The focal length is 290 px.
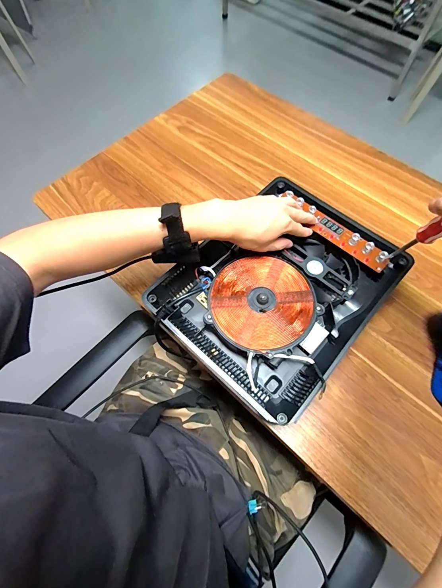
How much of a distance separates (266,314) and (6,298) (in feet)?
1.027

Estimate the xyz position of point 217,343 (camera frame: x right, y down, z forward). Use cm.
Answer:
(-0.5, 7.4, 44.1)

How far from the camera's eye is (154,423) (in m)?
0.509

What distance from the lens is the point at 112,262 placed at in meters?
0.368

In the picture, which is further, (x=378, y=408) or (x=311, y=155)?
(x=311, y=155)

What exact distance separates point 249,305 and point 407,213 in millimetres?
393

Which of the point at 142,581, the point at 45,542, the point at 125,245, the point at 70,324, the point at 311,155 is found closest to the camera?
the point at 45,542

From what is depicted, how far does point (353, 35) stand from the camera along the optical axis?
196.7 centimetres

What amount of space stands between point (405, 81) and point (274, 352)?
2.314 metres

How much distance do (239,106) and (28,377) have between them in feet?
3.583

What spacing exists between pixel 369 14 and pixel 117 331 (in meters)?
2.522

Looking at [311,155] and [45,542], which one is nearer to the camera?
[45,542]

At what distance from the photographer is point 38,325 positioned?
101.6cm

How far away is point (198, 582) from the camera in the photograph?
0.905ft

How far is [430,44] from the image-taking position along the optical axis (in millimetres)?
1774

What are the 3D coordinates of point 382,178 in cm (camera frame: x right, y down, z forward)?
(33.9, -24.2, 60.9)

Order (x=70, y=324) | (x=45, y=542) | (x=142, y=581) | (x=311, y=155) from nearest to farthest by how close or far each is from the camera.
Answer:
1. (x=45, y=542)
2. (x=142, y=581)
3. (x=311, y=155)
4. (x=70, y=324)

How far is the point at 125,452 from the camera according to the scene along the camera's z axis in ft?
1.315

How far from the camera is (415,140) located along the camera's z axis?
187.3 centimetres

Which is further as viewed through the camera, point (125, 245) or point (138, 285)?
point (138, 285)

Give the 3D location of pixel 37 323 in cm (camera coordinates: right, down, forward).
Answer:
(-63.9, 10.2, 101.4)

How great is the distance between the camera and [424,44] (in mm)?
1764

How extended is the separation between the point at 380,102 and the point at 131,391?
2417mm
